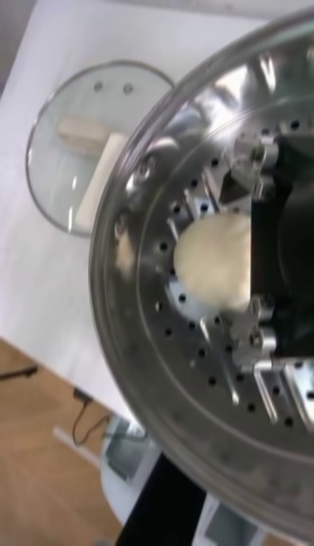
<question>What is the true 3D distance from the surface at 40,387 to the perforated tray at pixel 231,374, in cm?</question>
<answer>135.6 centimetres.</answer>
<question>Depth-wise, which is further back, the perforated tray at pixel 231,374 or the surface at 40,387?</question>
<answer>The surface at 40,387.</answer>
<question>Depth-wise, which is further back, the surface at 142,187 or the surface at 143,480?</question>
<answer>The surface at 143,480.</answer>
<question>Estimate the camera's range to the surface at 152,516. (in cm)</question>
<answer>69.1 centimetres.</answer>
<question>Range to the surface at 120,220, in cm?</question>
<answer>21.9 centimetres.</answer>
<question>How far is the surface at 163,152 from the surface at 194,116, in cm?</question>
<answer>3.4 centimetres.</answer>
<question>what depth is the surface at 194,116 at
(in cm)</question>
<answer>21.0 centimetres.</answer>
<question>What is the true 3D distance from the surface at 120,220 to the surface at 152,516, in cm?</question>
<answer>80.1 centimetres.</answer>
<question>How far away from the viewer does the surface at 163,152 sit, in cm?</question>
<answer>22.0 centimetres.</answer>
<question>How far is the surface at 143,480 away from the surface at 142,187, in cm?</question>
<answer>100.9 centimetres.</answer>
